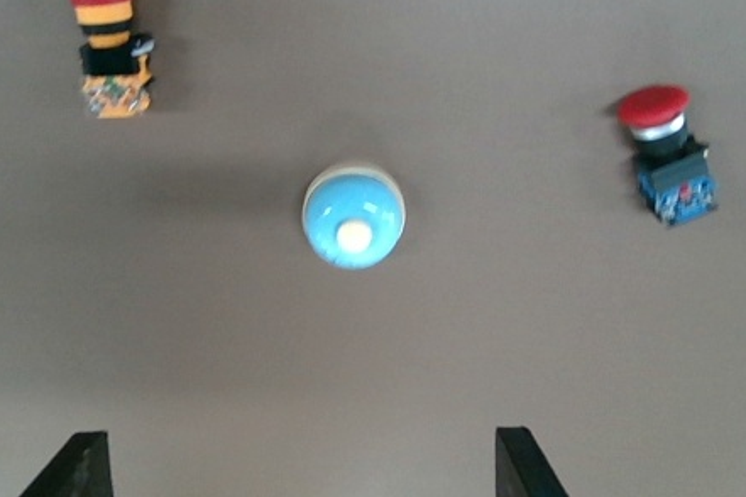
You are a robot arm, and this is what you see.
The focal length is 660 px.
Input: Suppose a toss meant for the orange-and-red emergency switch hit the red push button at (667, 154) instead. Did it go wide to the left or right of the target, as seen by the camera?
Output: right
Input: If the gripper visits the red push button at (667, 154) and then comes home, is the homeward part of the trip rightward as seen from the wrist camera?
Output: no
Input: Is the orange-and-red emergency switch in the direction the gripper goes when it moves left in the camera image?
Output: yes
